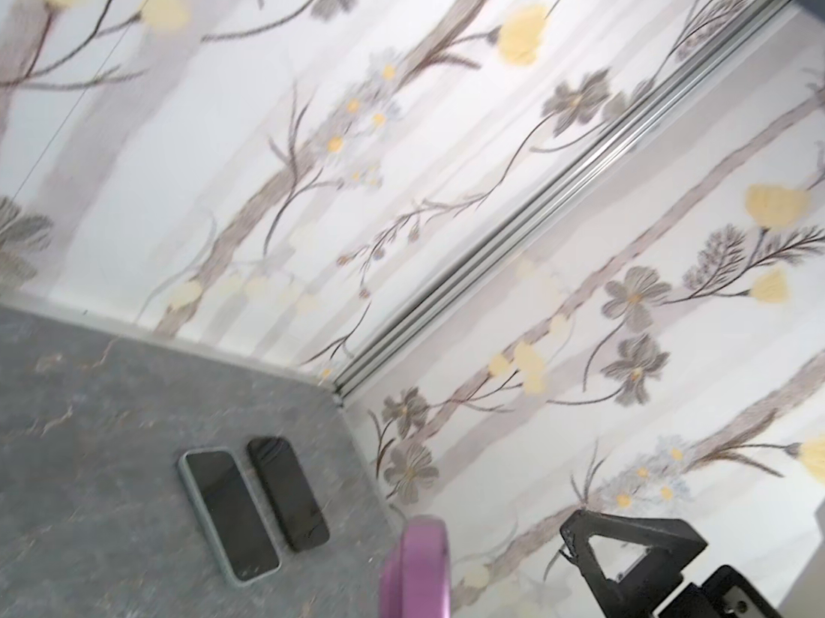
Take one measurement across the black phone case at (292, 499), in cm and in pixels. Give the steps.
Actual size: about 15.0 cm
Endpoints: (264, 437), (313, 547)
Size in the image = sqrt((313 - 264)^2 + (547 - 437)^2) = 120 px
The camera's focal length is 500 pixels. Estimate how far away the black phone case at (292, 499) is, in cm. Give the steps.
Depth = focal length * actual size / size in the image = 500 * 15.0 / 120 = 62.5 cm
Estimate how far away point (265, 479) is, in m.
0.630
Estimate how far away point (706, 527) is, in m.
0.705
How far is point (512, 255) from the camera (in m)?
0.907
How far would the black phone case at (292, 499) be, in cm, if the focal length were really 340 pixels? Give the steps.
Depth = focal length * actual size / size in the image = 340 * 15.0 / 120 = 42.5 cm
